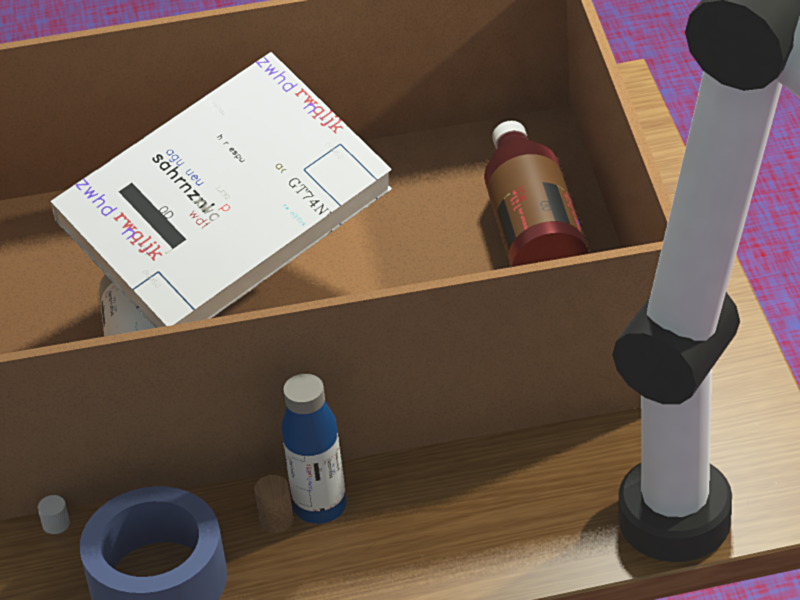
In this picture, how far from the camera is the cylinder at <274, 503> (m)? Leave out the unit.
=> 1.86
Report the depth value at the bottle at <531, 200>. Measure in m. Leave out the unit.
=> 2.04
how far away is the cylinder at <274, 503> from the cap at <53, 514>
Measure in m. Leave out the unit.
=> 0.18
From this vantage point, how far off is the cap at <53, 514> (m)? Leave out the unit.
=> 1.88
In this image, is point <579, 207> over 4.9 m away from the camera? (yes/no)
=> no
How far back from the lens is point <257, 192> (m)? Leave out the unit.
=> 2.00
